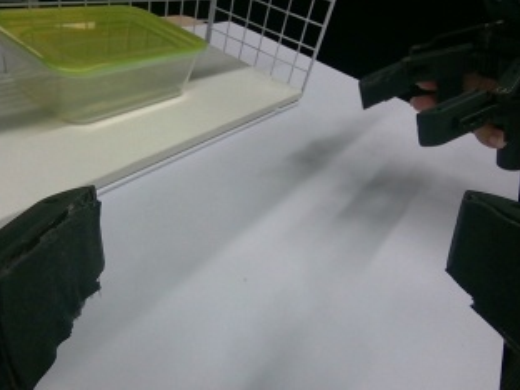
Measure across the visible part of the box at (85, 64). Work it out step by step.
Actual size ≈ 15.0 cm
Edges: (7, 67), (193, 60)
Size in pixels = √((193 - 7)² + (67 - 60)²) = 186 px
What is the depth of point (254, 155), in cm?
32.3
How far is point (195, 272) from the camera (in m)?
0.210
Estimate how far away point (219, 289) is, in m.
0.205
